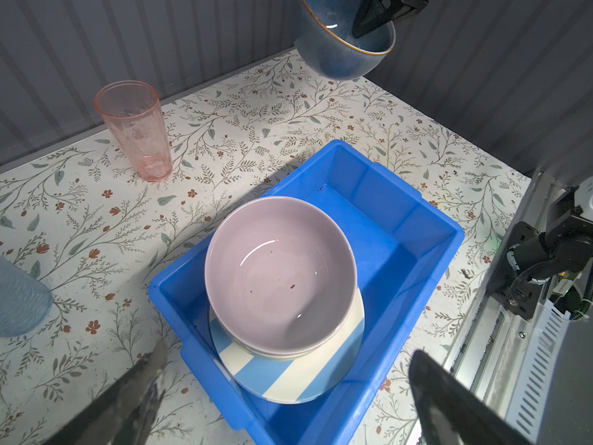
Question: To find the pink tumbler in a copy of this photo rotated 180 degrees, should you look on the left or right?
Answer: right

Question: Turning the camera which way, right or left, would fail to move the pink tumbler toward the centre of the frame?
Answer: right

